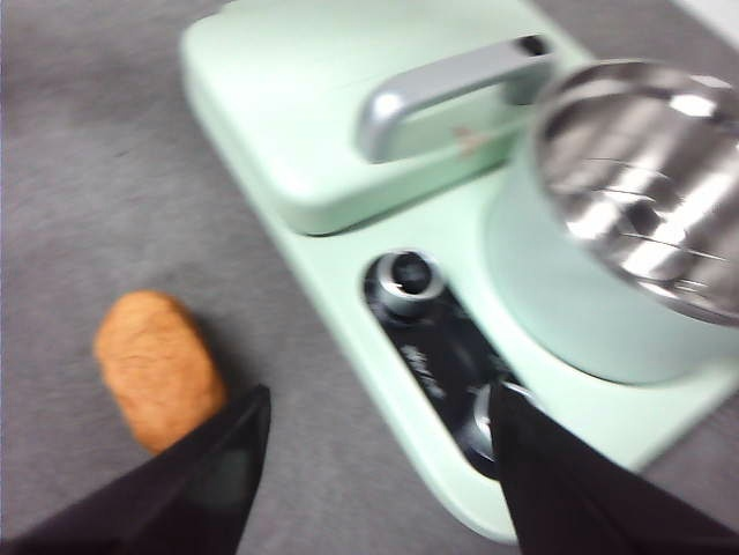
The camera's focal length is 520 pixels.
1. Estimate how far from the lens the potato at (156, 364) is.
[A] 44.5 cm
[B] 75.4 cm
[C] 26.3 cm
C
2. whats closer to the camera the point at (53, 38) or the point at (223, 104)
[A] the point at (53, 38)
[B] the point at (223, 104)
B
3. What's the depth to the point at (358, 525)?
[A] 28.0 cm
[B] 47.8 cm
A
